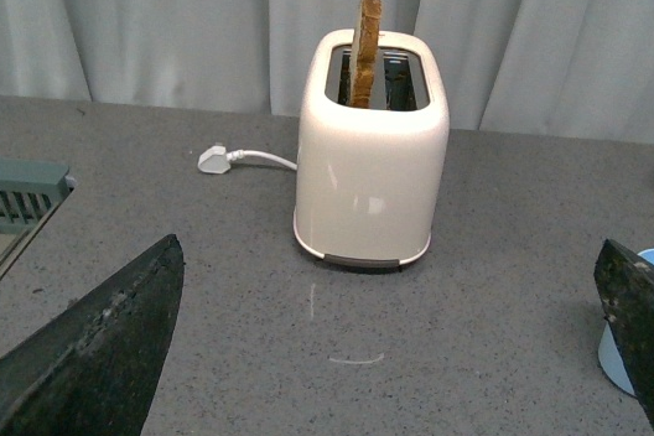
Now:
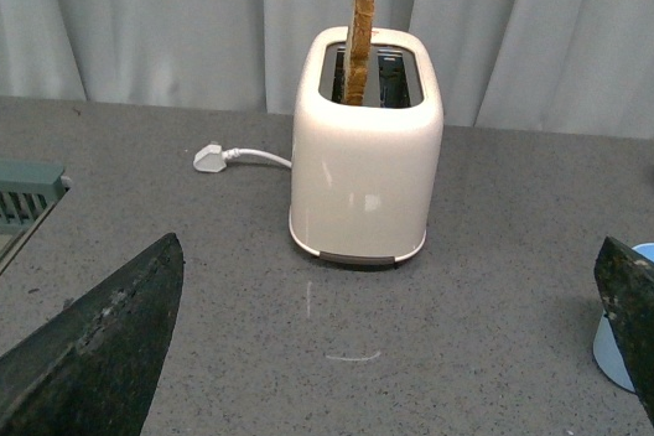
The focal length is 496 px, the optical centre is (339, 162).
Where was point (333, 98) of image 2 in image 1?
[339, 100]
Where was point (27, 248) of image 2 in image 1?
[32, 248]
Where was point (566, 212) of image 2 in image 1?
[571, 216]
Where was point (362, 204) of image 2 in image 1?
[366, 207]
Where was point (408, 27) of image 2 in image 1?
[413, 31]
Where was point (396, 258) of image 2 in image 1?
[401, 261]
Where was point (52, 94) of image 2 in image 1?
[57, 94]
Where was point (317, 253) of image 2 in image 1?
[322, 255]
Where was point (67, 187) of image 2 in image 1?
[71, 187]
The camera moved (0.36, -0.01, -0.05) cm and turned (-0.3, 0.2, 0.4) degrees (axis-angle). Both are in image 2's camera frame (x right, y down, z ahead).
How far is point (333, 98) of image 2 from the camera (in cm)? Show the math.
In image 1: (339, 100)
Lens distortion: small
Corrected for the turn = (339, 100) rotated by (0.3, -0.2, -0.4) degrees = (337, 97)
Parallax in x = 337 − 333 = 4 px, too small to triangulate
Depth ≈ 45.2 cm
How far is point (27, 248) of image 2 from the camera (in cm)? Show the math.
In image 1: (32, 248)
Lens distortion: small
Corrected for the turn = (32, 248) rotated by (0.3, -0.2, -0.4) degrees = (30, 248)
Parallax in x = 30 − 27 = 3 px, too small to triangulate
Depth ≈ 48.6 cm
